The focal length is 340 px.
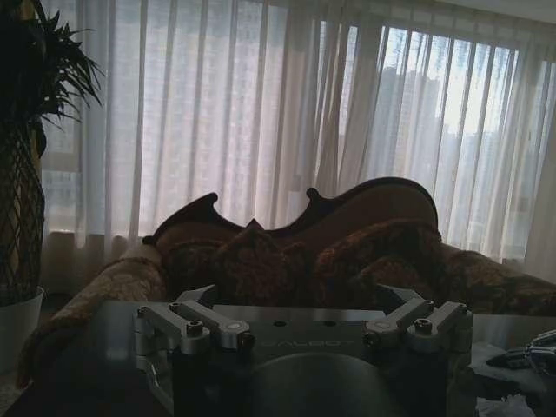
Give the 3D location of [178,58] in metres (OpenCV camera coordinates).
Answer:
(-0.680, -1.036, 2.304)

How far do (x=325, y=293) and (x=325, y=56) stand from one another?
172.1 cm

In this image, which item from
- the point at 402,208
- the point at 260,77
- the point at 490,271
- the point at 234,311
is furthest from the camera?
the point at 260,77

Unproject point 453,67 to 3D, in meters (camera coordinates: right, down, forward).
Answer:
(1.353, -1.127, 2.650)

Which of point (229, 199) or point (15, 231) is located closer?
point (15, 231)

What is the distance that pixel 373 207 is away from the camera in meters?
1.960

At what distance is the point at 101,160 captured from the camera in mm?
2328

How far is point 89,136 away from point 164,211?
0.701 meters

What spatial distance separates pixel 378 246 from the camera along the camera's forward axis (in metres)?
1.759

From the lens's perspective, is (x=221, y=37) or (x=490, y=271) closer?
(x=490, y=271)

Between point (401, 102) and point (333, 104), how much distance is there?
56.2 centimetres

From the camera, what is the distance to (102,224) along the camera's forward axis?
7.818ft

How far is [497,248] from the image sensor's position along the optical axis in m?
2.959

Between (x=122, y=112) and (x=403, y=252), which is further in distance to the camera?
(x=122, y=112)

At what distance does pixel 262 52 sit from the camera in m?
2.387

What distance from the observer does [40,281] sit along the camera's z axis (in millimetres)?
2379

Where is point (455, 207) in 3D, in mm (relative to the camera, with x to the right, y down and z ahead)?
(1447, -40, 2800)

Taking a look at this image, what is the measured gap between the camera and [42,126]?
1.681 metres

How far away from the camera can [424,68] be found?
2617mm

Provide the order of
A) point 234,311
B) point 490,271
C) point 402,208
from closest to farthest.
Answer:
point 234,311, point 490,271, point 402,208

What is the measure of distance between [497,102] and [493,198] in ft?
2.582

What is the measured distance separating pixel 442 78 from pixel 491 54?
0.455m

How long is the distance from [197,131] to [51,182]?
105.4 cm
